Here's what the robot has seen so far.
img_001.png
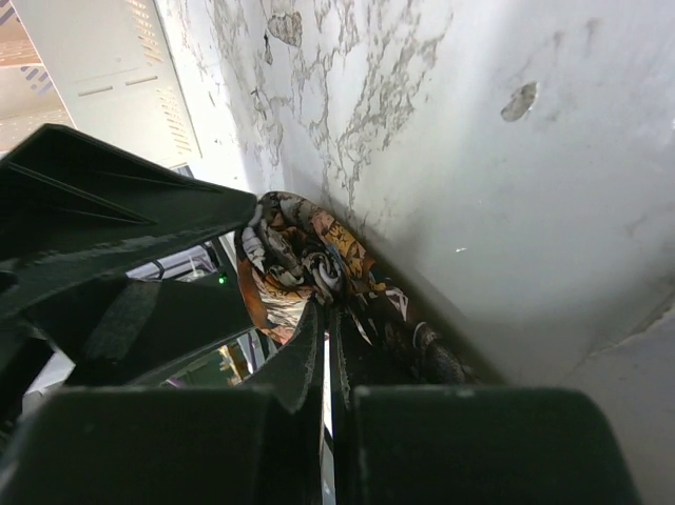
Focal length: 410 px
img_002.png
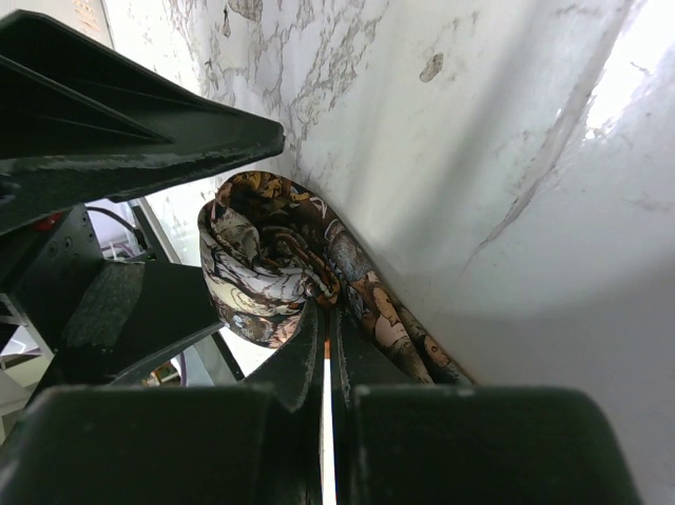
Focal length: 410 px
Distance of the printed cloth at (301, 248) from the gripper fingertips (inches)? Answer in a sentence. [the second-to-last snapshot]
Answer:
The gap between the jaw tips and the printed cloth at (301, 248) is about 1 inch.
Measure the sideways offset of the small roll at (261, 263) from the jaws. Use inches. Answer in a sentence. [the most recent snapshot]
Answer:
The side-to-side move that centers the gripper on the small roll at (261, 263) is 1 inch left.
